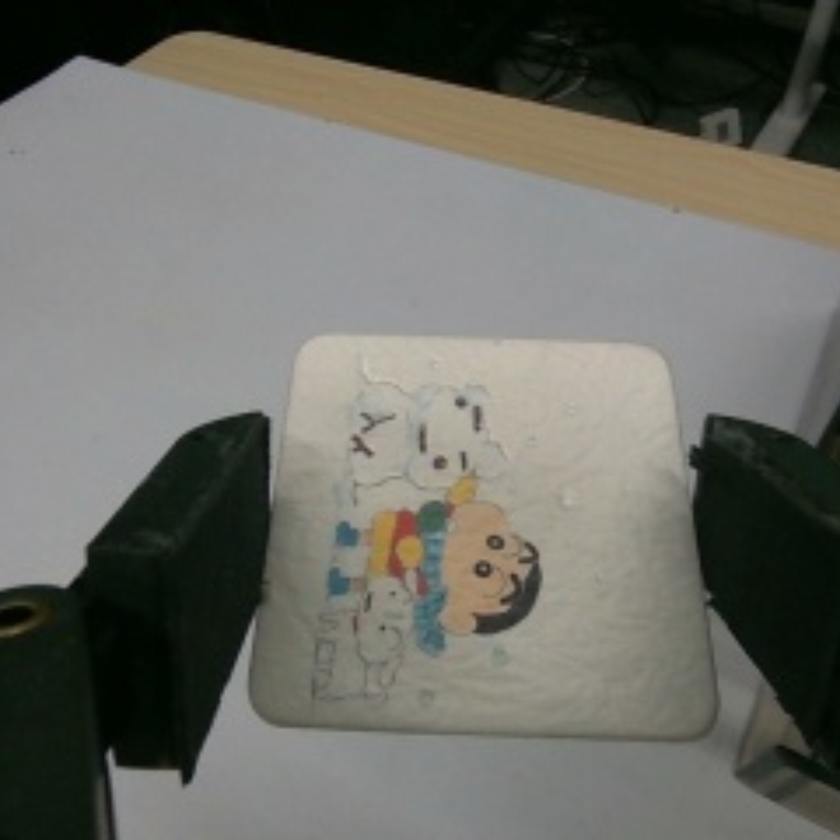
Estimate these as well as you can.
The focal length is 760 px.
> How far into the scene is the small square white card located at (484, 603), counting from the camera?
8.6 cm.
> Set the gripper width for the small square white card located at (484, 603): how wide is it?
About 5.0 cm, judging by the image.
